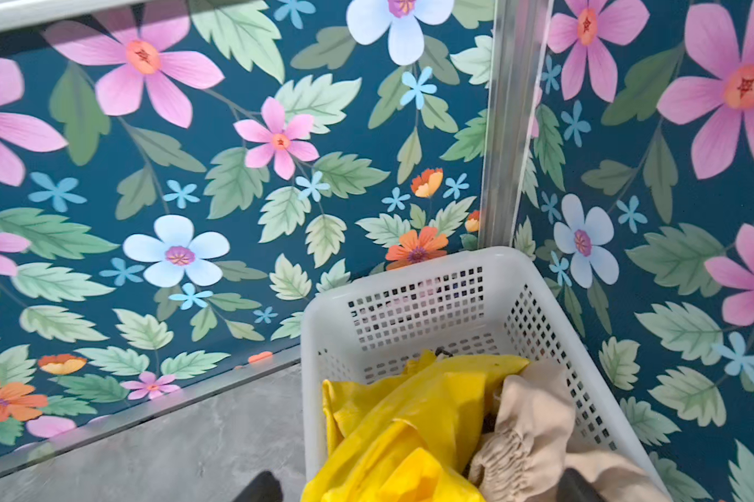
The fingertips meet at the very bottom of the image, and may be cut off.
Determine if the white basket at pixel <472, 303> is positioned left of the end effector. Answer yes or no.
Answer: no
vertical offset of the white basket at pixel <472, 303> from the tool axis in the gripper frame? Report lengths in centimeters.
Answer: 14.9 down
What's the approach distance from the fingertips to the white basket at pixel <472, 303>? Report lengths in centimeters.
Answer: 34.0
